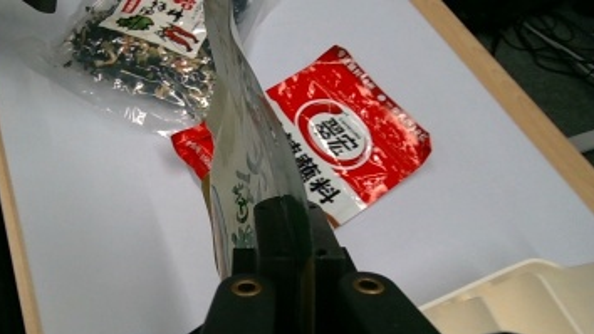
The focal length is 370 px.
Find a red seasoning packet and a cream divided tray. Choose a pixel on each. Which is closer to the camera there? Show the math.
Red seasoning packet: pixel (361, 145), depth ~ 36.0 cm
Cream divided tray: pixel (541, 301), depth ~ 25.5 cm
Compare the depths: 25.5 < 36.0
Closer to the camera: cream divided tray
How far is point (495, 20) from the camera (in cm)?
146.6
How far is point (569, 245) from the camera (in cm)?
34.6
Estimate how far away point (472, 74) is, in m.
0.44
